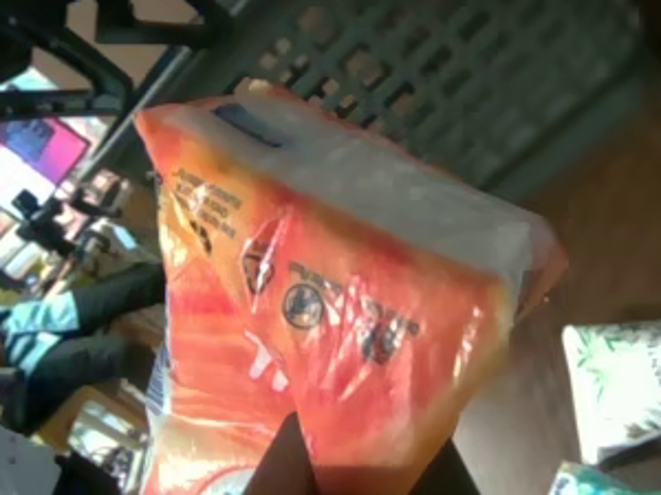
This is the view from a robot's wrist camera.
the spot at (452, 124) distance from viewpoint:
53.1 centimeters
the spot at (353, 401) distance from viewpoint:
7.2 centimeters
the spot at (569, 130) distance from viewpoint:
54.7 centimeters
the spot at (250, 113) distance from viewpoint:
9.3 centimeters
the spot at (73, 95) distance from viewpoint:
27.3 centimeters
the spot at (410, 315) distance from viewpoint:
6.7 centimeters
